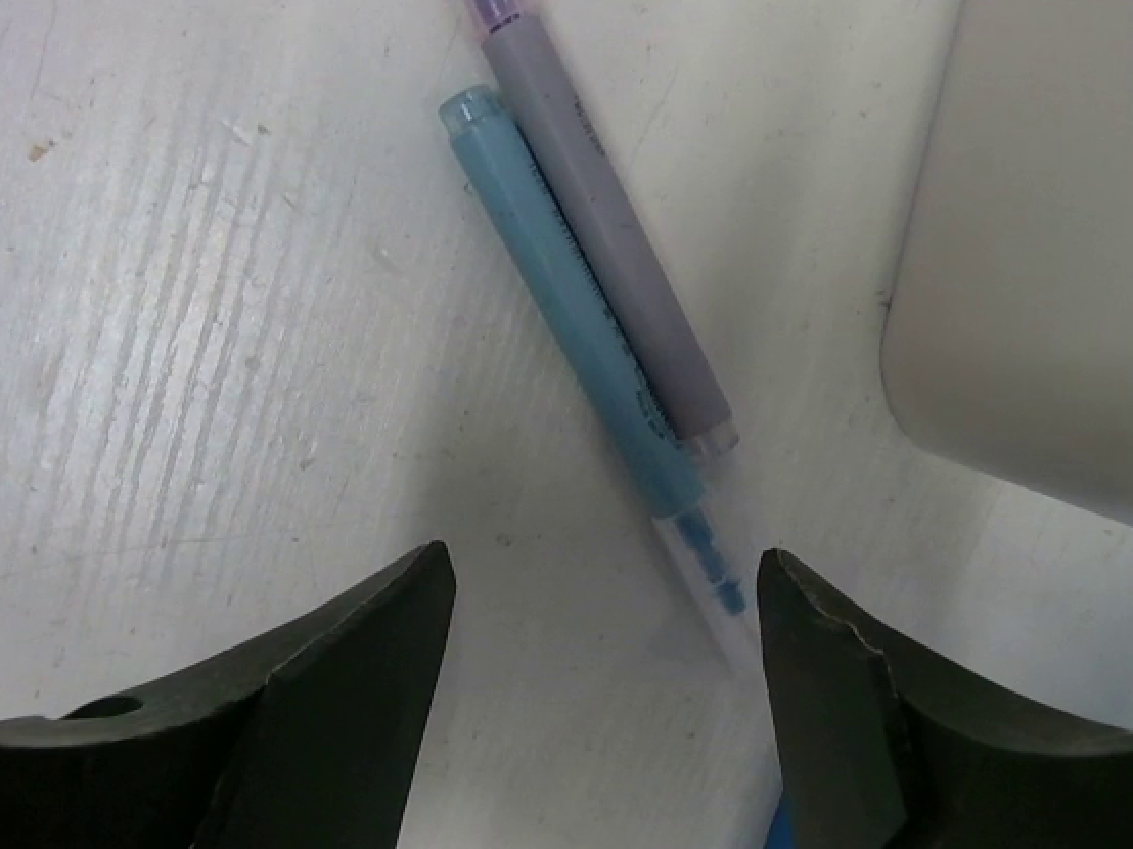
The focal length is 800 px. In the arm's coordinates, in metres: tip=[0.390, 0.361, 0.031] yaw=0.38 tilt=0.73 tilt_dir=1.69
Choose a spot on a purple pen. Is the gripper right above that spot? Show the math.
Purple pen: at (542, 97)
Where the gripper would land: (594, 552)
Offset right in the image: about -0.011 m
Offset up in the image: about 0.081 m
Image right, in the arm's axes = (cos(yaw), sin(yaw)) = (cos(0.38), sin(0.38)) = (0.929, 0.371)
Image up, in the arm's axes = (-sin(yaw), cos(yaw)) = (-0.371, 0.929)
Move = offset right * image right + offset up * image up = -0.011 * (0.929, 0.371) + 0.081 * (-0.371, 0.929) = (-0.040, 0.071) m
New position = tip + move = (0.390, 0.361) + (-0.040, 0.071) = (0.350, 0.432) m
Distance to move = sqrt((-0.040)^2 + 0.071^2) = 0.081 m
Lined up (within 0.02 m)? 0.081 >= 0.02, so no
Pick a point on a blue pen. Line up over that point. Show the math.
Blue pen: at (487, 146)
Where the gripper would land: (594, 552)
Offset right in the image: about -0.020 m
Offset up in the image: about 0.072 m
Image right, in the arm's axes = (cos(yaw), sin(yaw)) = (cos(0.38), sin(0.38)) = (0.929, 0.371)
Image up, in the arm's axes = (-sin(yaw), cos(yaw)) = (-0.371, 0.929)
Move = offset right * image right + offset up * image up = -0.020 * (0.929, 0.371) + 0.072 * (-0.371, 0.929) = (-0.045, 0.059) m
New position = tip + move = (0.390, 0.361) + (-0.045, 0.059) = (0.345, 0.420) m
Distance to move = sqrt((-0.045)^2 + 0.059^2) = 0.074 m
Already lined up (within 0.02 m)? 0.074 >= 0.02, so no
